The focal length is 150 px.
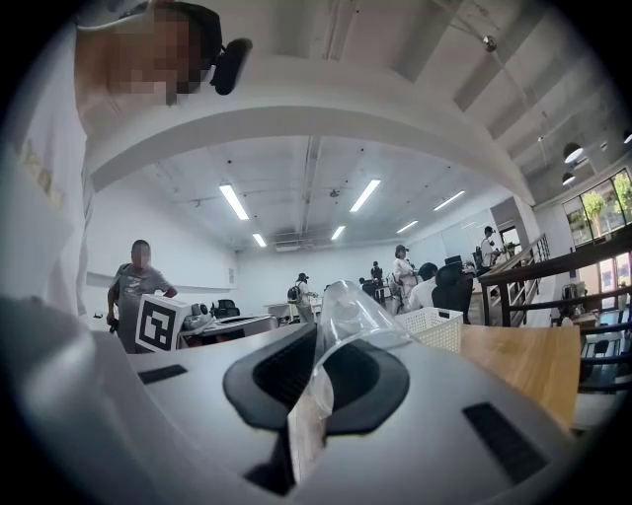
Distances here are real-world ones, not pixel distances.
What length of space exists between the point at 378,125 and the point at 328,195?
3.100 meters

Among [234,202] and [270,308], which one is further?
[270,308]

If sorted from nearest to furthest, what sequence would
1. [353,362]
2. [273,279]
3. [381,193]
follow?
[353,362] → [381,193] → [273,279]

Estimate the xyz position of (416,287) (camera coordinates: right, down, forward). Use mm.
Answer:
(981, 369, 1352)

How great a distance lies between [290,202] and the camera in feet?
12.302

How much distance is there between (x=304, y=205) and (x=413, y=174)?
10.149ft

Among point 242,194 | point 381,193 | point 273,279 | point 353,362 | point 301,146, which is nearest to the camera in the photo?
point 353,362

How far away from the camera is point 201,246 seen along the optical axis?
11.771 ft

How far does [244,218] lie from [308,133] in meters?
2.639

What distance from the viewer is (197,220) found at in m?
3.418

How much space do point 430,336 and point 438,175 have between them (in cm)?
493.6

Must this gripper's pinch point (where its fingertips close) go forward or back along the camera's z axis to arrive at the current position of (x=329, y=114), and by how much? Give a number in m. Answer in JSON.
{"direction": "forward", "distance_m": 0.626}

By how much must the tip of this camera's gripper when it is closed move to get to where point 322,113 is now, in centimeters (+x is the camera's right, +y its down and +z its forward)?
(2.1, -89.5, 61.5)

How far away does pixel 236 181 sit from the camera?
2.632m

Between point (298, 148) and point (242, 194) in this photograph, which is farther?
point (242, 194)

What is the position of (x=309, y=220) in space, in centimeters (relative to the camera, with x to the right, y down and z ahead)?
(-35.4, -105.0, 497.6)

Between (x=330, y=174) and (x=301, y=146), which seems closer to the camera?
(x=301, y=146)

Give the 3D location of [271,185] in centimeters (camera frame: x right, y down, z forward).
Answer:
(-105.4, -141.3, 298.0)

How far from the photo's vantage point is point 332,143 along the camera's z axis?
2.384 m

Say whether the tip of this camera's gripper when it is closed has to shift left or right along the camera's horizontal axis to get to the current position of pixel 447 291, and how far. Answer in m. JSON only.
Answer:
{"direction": "right", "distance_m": 1.069}

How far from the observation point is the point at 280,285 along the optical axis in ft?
17.242

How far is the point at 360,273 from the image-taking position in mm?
5560

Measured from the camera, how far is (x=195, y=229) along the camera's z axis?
3309mm

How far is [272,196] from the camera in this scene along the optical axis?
3.364 meters

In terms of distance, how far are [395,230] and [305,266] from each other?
13.308 ft

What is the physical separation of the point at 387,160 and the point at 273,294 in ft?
17.544

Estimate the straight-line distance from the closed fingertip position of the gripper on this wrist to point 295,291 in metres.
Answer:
3.510
